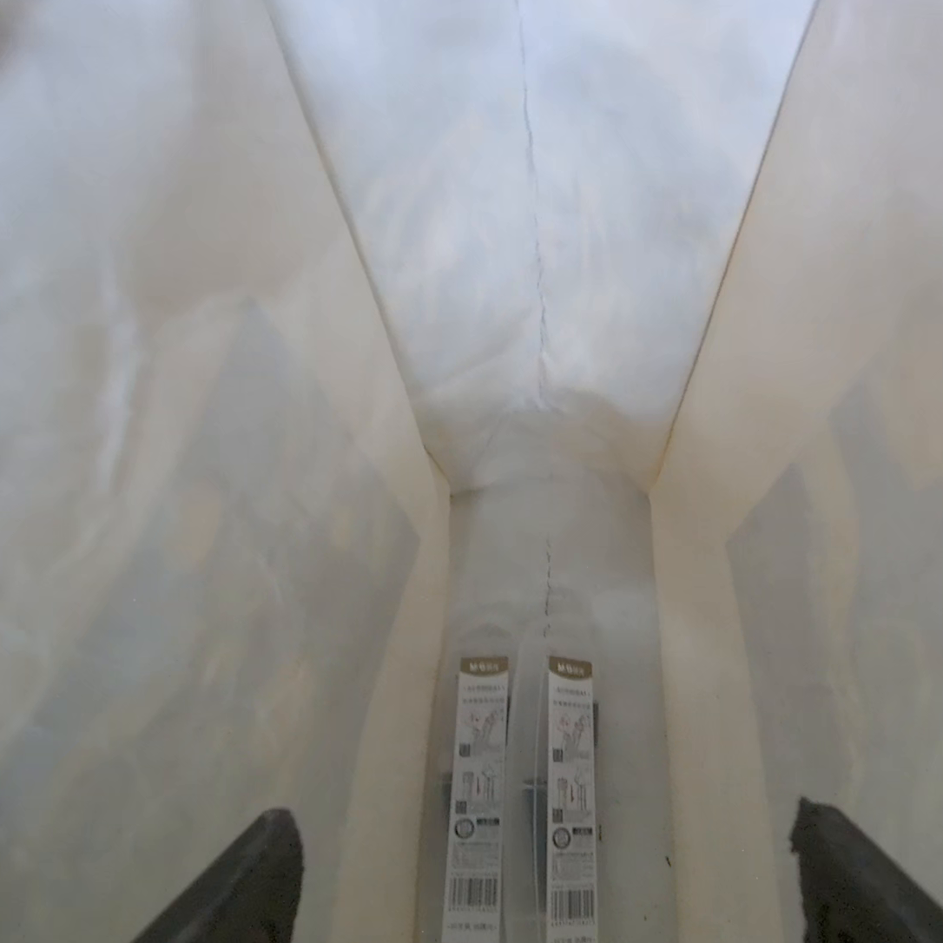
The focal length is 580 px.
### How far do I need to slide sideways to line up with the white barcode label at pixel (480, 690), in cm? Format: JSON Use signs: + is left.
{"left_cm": 3.2}

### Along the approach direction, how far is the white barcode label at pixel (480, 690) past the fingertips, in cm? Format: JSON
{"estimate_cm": 15.4}

